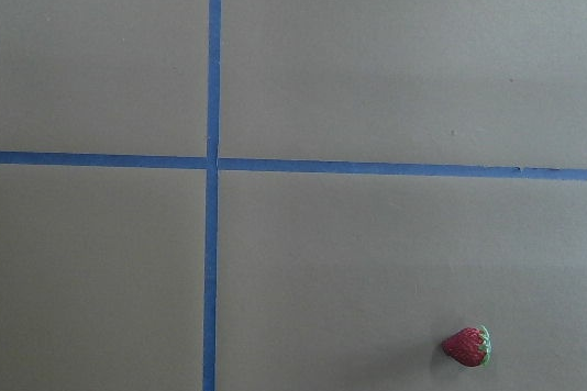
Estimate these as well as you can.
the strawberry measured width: 0.036 m
